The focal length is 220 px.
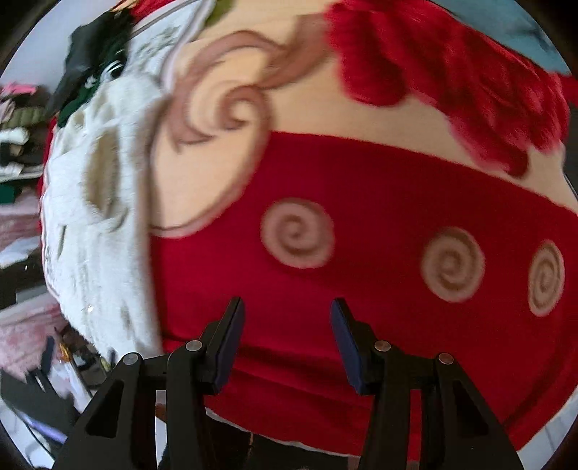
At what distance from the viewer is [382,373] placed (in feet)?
0.213

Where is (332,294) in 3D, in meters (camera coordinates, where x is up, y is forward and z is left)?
(-0.036, 0.143, -0.029)

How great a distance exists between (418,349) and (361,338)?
8.7 centimetres

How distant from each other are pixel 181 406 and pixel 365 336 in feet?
0.247

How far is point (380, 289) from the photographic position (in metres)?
0.131

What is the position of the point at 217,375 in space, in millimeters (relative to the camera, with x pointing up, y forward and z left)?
(-48, 65, 26)

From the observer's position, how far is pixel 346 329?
0.297 ft

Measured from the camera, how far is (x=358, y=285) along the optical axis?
0.446 ft

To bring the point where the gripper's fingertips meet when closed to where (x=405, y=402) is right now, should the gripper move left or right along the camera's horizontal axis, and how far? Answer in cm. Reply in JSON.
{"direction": "right", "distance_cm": 3.4}

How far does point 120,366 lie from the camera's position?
0.058 m

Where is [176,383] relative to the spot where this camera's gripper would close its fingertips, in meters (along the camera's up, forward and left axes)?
(-0.011, -0.075, 0.039)

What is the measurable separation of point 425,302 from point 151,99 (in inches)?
12.62

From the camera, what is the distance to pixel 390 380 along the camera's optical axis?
57 mm

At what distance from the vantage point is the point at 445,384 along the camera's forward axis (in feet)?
0.165

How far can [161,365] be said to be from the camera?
66mm

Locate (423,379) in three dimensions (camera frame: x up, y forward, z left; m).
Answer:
(-0.053, 0.060, -0.051)

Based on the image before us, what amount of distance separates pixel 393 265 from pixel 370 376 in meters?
0.080

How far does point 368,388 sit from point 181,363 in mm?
69

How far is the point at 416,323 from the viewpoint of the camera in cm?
12.6

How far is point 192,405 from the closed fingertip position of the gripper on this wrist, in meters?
0.089

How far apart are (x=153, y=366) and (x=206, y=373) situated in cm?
2.5
